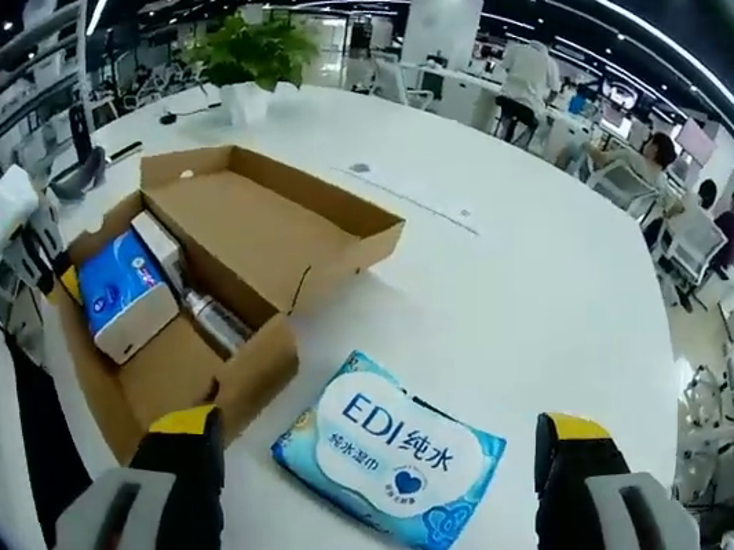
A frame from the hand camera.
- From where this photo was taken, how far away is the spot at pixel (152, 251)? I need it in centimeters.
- ~24.2 centimeters.
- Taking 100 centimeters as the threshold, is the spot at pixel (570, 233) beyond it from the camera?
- No.
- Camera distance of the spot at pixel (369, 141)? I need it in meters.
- ~0.631 meters.
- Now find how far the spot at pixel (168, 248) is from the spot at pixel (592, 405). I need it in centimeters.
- ~49.4 centimeters.
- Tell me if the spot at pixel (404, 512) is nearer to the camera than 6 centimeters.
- No.
